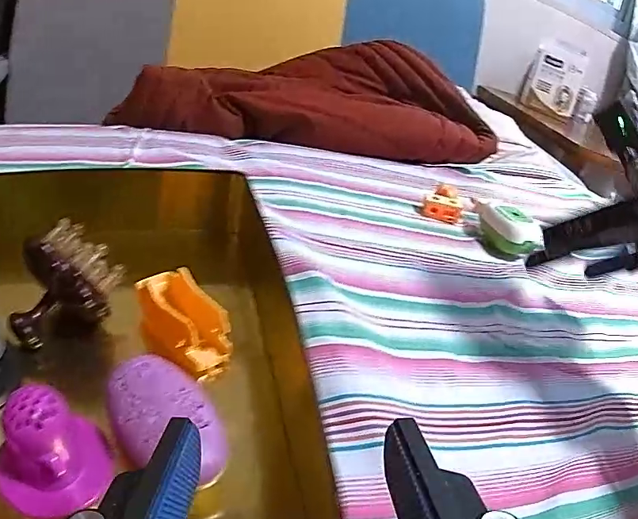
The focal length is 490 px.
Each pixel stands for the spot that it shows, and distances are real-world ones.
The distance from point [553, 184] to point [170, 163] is 0.599 m.
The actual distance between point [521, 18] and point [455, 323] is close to 1.442 m.
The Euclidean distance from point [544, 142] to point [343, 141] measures 0.816 m.
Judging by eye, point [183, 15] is 0.930 m from the camera.
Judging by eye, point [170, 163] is 0.459 m from the camera.
